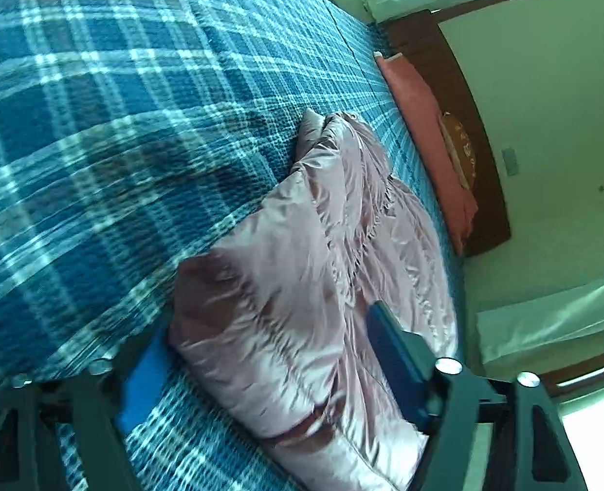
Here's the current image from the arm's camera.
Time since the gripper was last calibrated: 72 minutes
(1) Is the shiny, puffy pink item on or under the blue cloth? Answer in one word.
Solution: On
(2) what depth is the dark wooden headboard near column 471, row 149 at
Answer in metres. A rough figure will do.
Solution: 1.32
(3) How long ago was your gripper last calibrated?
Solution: 72 minutes ago
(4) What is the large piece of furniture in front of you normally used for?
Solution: Sleeping or resting
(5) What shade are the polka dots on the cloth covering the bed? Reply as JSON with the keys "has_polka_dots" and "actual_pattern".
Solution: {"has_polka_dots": false, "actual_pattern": "plaid"}
